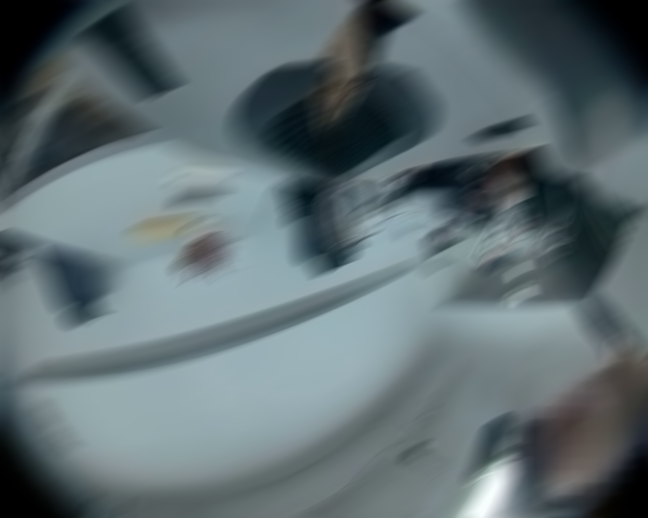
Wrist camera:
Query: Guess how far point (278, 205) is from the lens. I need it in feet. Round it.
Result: 4
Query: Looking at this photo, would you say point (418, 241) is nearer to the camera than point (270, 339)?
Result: no
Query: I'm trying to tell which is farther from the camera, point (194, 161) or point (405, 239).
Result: point (405, 239)
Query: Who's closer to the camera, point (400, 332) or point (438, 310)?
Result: point (400, 332)
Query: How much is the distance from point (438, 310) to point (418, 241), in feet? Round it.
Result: 4
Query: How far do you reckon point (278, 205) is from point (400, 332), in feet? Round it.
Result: 6
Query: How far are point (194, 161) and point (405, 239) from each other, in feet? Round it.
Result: 8
